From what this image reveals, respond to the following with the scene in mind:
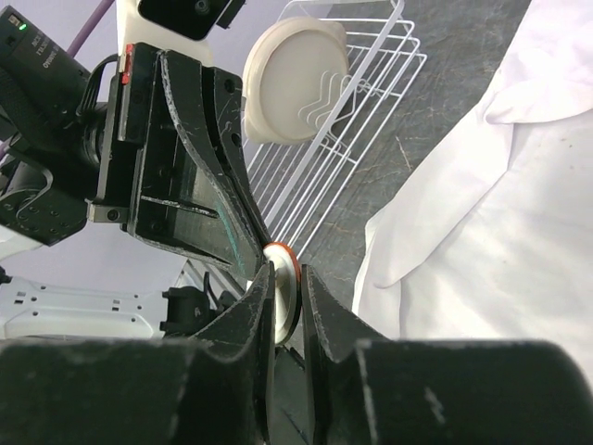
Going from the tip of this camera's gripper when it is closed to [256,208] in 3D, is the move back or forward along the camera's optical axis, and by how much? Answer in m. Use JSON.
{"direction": "forward", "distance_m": 0.030}

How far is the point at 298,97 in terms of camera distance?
1.738ft

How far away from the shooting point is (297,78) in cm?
51.4

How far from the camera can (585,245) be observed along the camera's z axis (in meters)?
0.301

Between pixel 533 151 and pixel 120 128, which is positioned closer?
pixel 120 128

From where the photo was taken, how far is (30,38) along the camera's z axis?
0.219 m

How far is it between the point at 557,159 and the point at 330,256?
0.947 ft

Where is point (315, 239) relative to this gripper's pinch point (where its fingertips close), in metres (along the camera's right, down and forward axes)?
(0.033, 0.004, 0.404)

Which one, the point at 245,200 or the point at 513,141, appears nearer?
the point at 245,200

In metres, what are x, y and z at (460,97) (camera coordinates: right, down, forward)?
(0.203, -0.155, 0.442)

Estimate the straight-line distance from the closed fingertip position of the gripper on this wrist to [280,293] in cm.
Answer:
1.0

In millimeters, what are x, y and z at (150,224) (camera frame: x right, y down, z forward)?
(-79, 1, 196)

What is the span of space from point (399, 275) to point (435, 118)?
21.4 cm

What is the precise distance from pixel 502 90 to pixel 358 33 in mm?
306

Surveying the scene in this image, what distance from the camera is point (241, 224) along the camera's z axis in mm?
166

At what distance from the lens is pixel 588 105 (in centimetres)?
31.9

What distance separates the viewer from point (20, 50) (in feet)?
0.707

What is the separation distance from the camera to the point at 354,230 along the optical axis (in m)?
0.500

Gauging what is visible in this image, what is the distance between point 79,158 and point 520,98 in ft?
1.262

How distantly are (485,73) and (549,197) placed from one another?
0.595ft

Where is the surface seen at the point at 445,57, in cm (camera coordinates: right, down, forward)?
(20.2, -22.3, 48.1)

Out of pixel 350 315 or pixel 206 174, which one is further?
pixel 206 174

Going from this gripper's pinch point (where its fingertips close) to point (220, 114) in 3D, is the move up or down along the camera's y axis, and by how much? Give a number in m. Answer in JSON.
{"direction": "up", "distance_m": 0.081}

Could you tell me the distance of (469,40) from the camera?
460mm

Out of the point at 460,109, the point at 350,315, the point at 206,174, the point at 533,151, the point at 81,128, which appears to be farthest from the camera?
the point at 460,109

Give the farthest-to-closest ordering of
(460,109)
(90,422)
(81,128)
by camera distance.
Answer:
(460,109)
(81,128)
(90,422)

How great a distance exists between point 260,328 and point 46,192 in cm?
24.9
